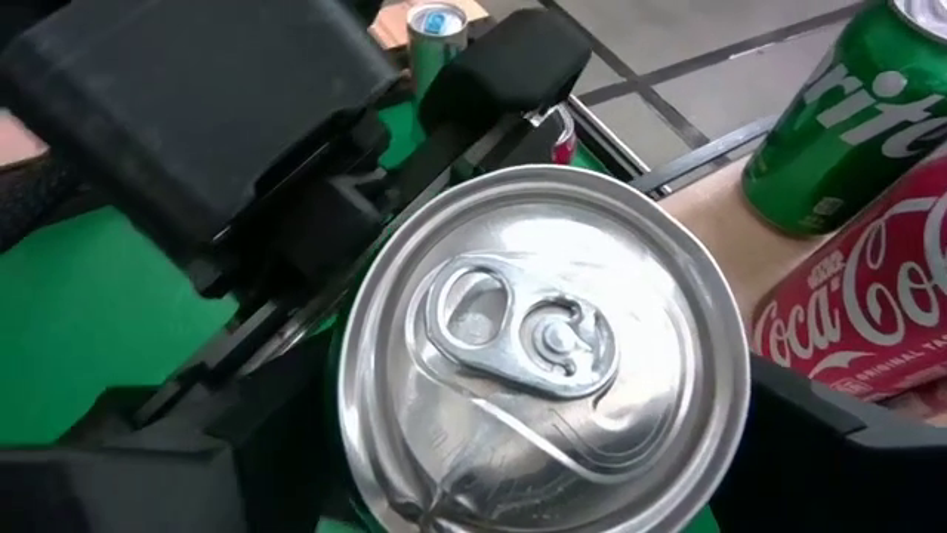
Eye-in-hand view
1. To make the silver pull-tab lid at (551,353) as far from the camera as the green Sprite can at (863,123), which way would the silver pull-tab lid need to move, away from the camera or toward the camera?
Away from the camera
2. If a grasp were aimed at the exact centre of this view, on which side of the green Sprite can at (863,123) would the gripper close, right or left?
Left
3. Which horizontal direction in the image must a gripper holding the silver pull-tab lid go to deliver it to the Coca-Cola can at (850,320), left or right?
Right
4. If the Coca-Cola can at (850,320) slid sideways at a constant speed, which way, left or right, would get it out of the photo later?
Left
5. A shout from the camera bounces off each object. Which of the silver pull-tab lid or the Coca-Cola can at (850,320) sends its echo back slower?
The Coca-Cola can
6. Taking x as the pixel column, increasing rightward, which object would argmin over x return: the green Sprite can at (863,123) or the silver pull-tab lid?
The silver pull-tab lid
